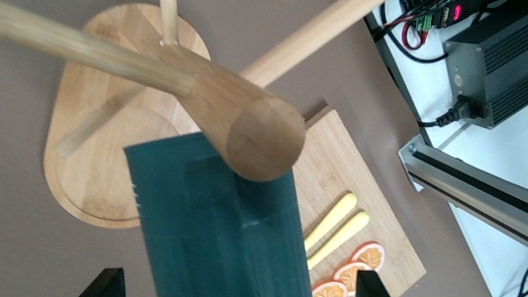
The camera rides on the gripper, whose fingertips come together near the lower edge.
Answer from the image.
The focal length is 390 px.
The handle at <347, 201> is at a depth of 476 mm.
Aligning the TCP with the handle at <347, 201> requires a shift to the right.
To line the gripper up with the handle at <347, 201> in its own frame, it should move 111 mm to the right and 34 mm down.
